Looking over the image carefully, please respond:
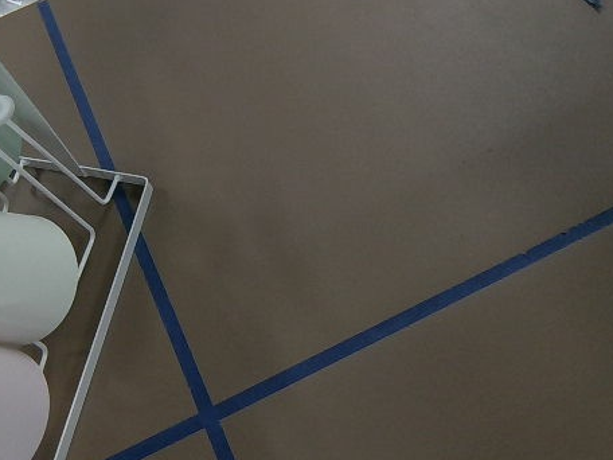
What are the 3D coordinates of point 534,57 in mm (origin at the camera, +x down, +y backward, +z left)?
(-134, -494, -176)

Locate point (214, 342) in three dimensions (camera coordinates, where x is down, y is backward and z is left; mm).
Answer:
(76, -419, 62)

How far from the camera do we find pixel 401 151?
468 mm

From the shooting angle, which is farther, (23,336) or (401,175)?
(401,175)

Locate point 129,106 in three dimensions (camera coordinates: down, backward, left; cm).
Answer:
(-9.9, -49.5, 14.3)

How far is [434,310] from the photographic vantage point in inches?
16.63

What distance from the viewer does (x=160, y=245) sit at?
1.469 feet

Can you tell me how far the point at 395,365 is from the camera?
0.41m

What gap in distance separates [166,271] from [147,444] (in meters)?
0.12

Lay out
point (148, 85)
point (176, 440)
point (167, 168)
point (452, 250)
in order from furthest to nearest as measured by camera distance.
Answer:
point (148, 85)
point (167, 168)
point (452, 250)
point (176, 440)

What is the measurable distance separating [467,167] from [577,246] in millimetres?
91

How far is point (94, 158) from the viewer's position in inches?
18.84

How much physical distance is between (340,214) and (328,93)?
104 millimetres

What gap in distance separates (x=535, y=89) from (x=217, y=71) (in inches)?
9.74

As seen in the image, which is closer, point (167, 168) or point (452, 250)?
point (452, 250)

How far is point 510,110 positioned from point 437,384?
21.2 cm

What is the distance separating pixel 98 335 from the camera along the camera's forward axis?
0.42 meters

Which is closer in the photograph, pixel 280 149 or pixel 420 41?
pixel 280 149

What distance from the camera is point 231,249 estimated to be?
1.458 ft

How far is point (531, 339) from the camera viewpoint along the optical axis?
411 mm

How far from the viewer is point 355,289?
42.9 centimetres

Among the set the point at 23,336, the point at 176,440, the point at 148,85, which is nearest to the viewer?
the point at 23,336

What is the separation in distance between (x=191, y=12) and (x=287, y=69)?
0.10 metres
